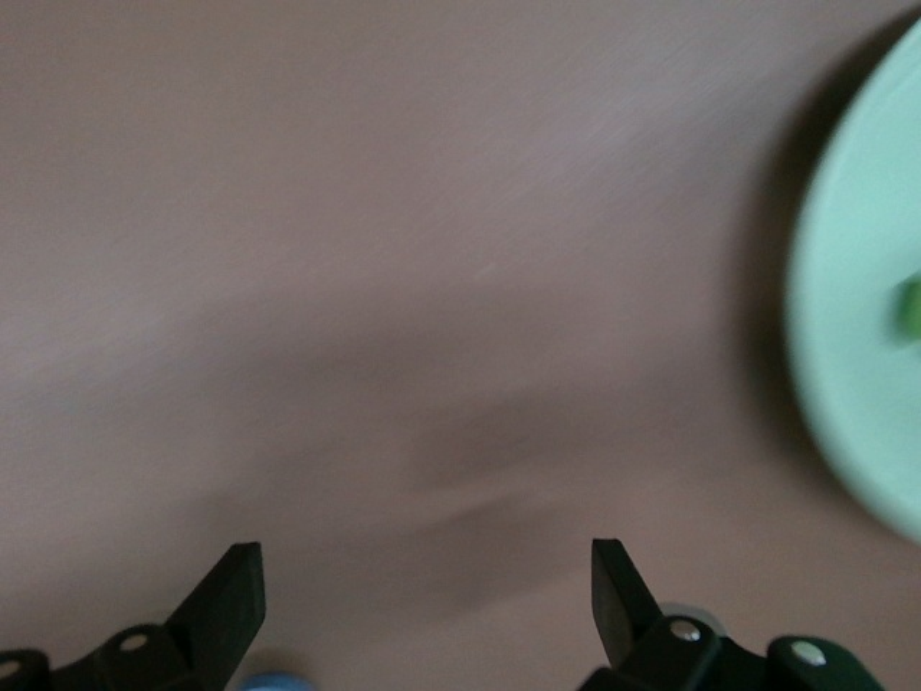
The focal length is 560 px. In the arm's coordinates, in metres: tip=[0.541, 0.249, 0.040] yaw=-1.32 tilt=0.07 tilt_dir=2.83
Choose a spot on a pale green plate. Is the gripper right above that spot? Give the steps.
Pale green plate: pixel (864, 287)
Spot straight below the gripper: (437, 487)
Gap right in the picture ≈ 0.147 m
Gap up in the picture ≈ 0.074 m
Picture right, in the arm's axes = (cos(yaw), sin(yaw)) = (cos(-1.32), sin(-1.32)) = (0.248, -0.969)
Picture up, in the arm's axes = (-sin(yaw), cos(yaw)) = (0.969, 0.248)
Move = gap right * picture right + gap up * picture up = 0.147 * (0.248, -0.969) + 0.074 * (0.969, 0.248) = (0.108, -0.124) m
Goal = tip + move = (0.541, 0.249) + (0.108, -0.124) = (0.649, 0.125) m
Length of the move = sqrt(0.108^2 + (-0.124)^2) = 0.164 m
Lined up (within 0.02 m)? 0.164 >= 0.02, so no
